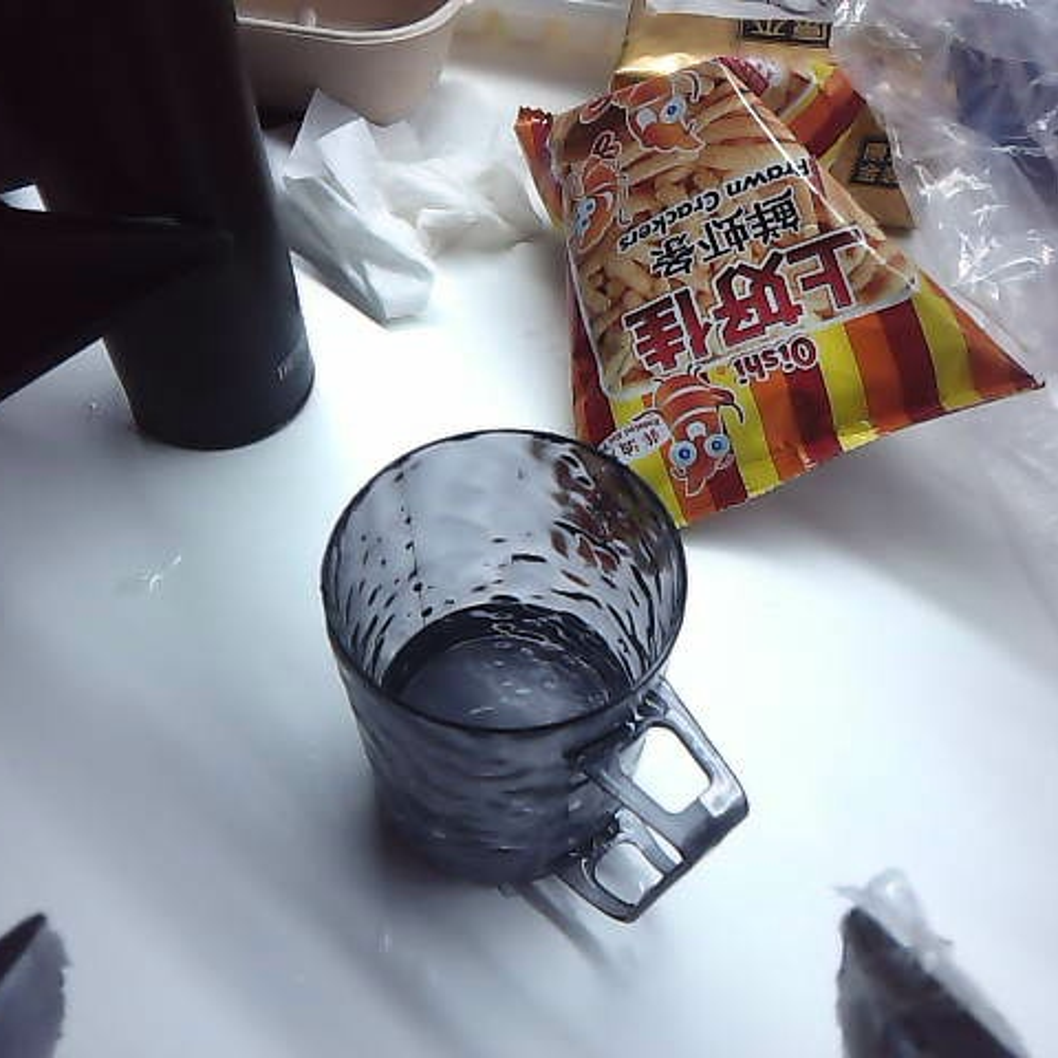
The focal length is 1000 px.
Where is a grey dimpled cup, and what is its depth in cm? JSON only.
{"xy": [505, 567], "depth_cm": 27.2}
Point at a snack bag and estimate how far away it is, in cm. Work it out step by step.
Location: (757, 331)
Edges: (677, 72), (828, 458)
Span in pixels = √((828 − 677)² + (458 − 72)²) = 414 px
Actual span ≈ 14.2 cm
Distance = focal length × actual span / span in pixels = 1000 × 14.2 / 414 = 34.3 cm
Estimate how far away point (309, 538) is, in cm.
33.0
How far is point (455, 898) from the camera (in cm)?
26.4
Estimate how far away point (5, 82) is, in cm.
23.8
